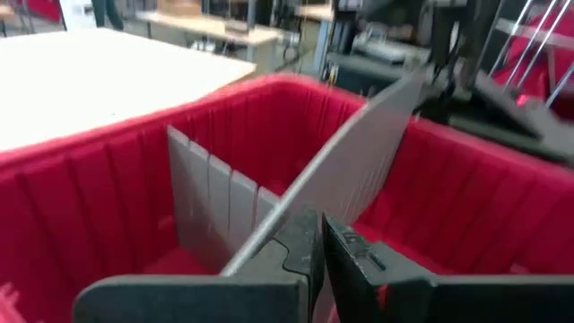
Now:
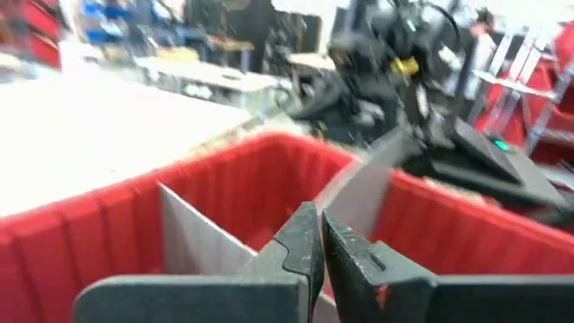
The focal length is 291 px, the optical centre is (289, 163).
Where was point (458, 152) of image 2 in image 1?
[476, 106]
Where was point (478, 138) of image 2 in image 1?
[498, 91]
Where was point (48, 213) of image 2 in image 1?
[50, 149]
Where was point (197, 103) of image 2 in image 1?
[202, 55]
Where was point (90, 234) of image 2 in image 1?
[95, 174]
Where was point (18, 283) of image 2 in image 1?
[27, 218]
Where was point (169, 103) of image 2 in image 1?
[173, 55]
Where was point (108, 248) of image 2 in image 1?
[116, 189]
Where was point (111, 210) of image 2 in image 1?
[115, 150]
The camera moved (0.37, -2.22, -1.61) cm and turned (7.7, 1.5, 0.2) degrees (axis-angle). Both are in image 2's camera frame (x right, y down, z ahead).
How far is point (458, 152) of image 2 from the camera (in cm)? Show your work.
In image 1: (476, 106)
Lens distortion: small
Without the rotation = (476, 106) rotated by (-7.7, -1.5, -0.2) degrees = (462, 146)
Disparity in y = 146 − 152 = -6 px, too small to triangulate
Depth by eye ≈ 89.1 cm
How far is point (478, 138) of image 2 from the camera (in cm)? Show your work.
In image 1: (498, 91)
Lens distortion: small
Without the rotation = (498, 91) rotated by (-7.7, -1.5, -0.2) degrees = (482, 132)
Disparity in y = 132 − 138 = -6 px, too small to triangulate
Depth by eye ≈ 98.2 cm
